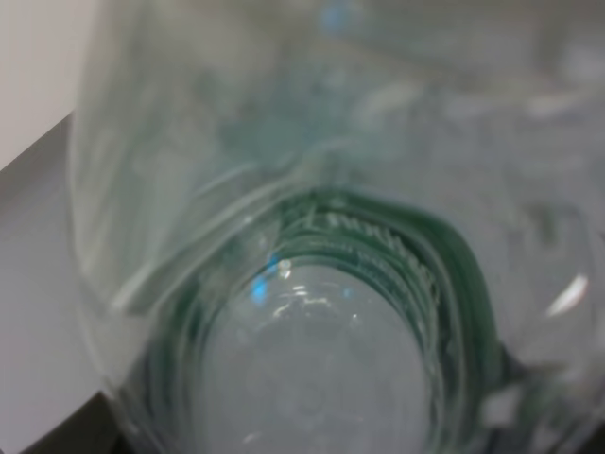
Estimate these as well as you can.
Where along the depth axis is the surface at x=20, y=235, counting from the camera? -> About 13.8 in.
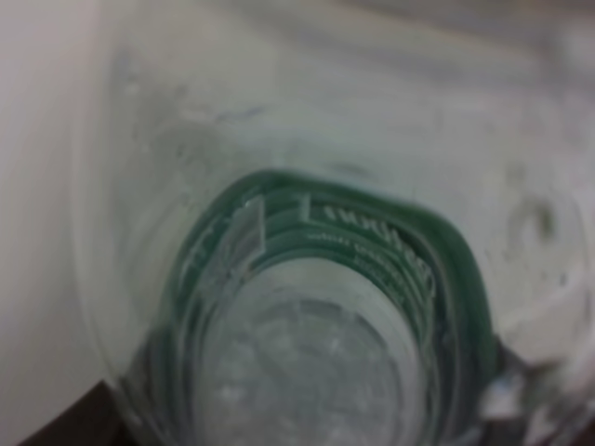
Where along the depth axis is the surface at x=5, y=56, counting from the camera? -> About 7.8 in.
